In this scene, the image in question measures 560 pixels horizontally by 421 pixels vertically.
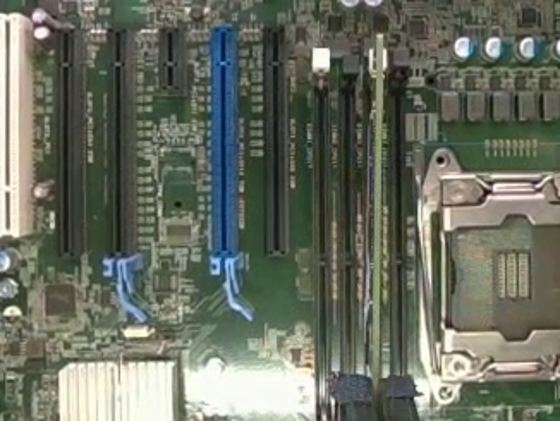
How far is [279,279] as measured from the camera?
277 mm

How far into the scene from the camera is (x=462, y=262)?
270 mm

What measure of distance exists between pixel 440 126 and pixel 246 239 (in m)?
0.091

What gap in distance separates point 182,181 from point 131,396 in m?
0.086

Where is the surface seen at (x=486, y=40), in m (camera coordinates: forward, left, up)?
(0.257, -0.082, 0.067)

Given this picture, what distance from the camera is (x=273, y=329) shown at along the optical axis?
10.98 inches

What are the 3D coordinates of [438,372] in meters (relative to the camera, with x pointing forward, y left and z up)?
(0.275, -0.064, -0.065)

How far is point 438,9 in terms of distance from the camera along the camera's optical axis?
0.265 m

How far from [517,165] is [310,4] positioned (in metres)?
0.107

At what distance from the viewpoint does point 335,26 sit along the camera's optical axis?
0.878 feet

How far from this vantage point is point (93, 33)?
0.898 ft

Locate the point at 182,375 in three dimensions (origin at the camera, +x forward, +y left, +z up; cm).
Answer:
(28.2, 3.8, -6.5)

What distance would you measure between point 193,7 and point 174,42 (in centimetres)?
1.6

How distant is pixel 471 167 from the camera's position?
0.881ft

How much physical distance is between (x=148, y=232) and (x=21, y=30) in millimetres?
93

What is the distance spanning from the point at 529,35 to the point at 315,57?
0.090 m

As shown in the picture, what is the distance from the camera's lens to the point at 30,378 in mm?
286

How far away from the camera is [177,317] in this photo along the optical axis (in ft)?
0.921
